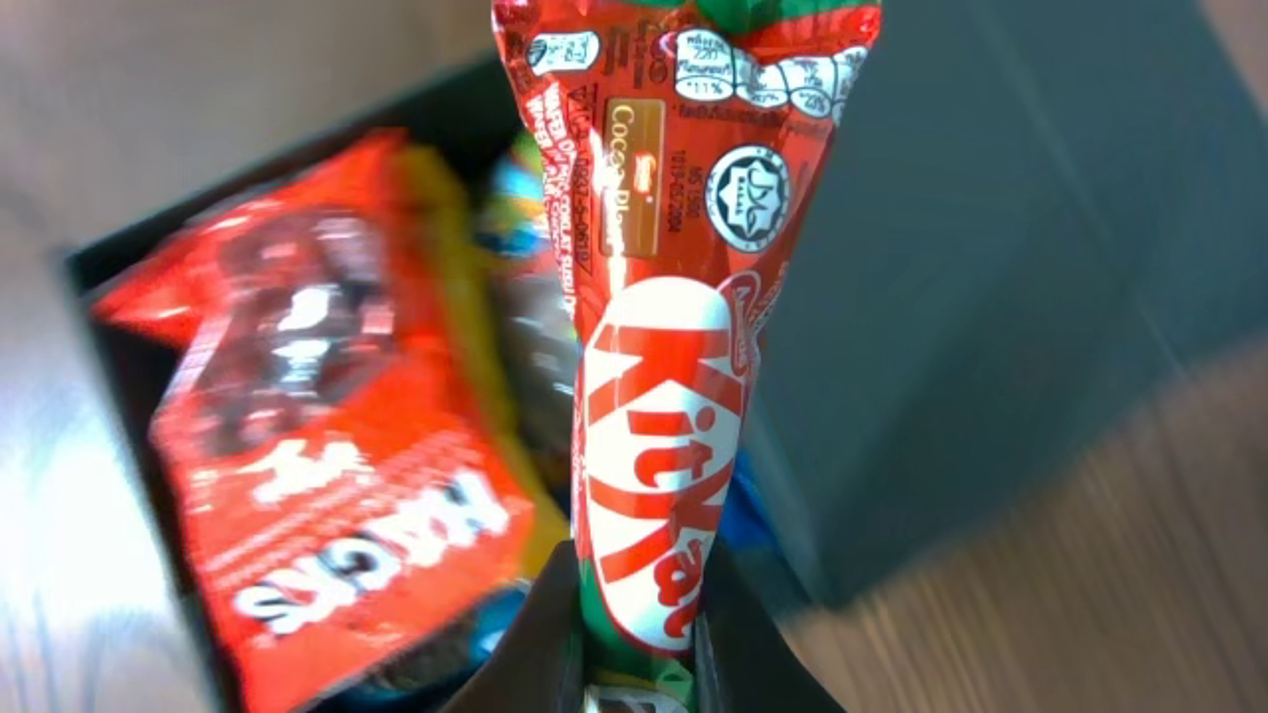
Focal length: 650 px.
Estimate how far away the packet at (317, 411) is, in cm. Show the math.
Actual span ≈ 14.3 cm
Edge pixels: (244, 205), (401, 649)
Span in the image = sqrt((401 - 244)^2 + (649 - 205)^2) = 471 px
Distance = focal length * actual span / span in the image = 650 * 14.3 / 471 = 19.7 cm
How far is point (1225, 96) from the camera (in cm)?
25.2
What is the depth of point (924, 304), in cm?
25.8
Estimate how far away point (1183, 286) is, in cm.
25.0
